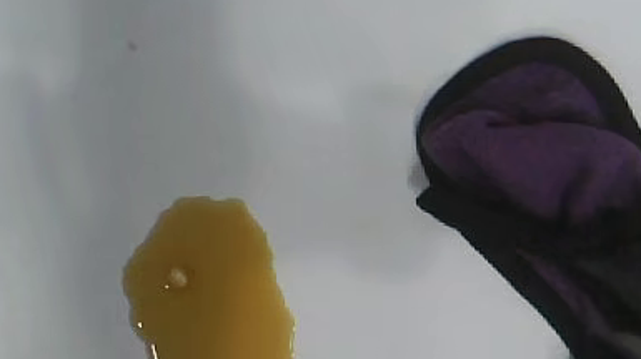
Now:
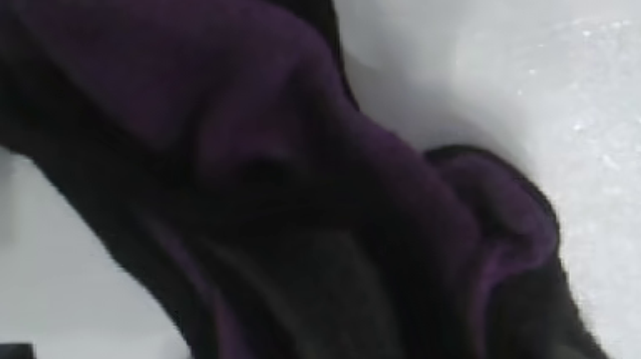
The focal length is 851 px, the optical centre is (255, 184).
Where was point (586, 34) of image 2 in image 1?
out of view
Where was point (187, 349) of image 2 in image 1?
[567, 350]
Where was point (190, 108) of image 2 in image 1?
[562, 188]
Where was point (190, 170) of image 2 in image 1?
[564, 224]
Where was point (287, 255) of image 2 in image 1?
[632, 261]
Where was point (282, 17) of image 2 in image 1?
[611, 135]
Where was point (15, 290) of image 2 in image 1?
[453, 317]
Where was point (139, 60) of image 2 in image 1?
[530, 164]
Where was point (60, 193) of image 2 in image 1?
[480, 253]
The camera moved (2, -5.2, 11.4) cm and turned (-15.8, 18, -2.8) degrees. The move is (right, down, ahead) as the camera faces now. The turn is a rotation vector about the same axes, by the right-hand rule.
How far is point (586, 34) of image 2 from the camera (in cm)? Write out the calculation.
In image 1: out of view, so can't triangulate
Depth ≈ 14.6 cm
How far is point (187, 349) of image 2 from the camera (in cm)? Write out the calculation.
In image 1: (567, 350)
Lens distortion: small
Without the rotation = (567, 350) rotated by (15.8, -18, 2.8) degrees = (281, 116)
Parallax in y = 116 − 349 = -233 px
Pixels from centre = 116 − 184 = -68 px
Depth = (focal length × move down − pixels from centre × move ahead) ÷ parallax = (851 × (-5.2) − (-68) × 11.4) ÷ (-233) = (-4425.2 − (-775.2)) ÷ (-233) = -3650 ÷ (-233) = 15.7 cm
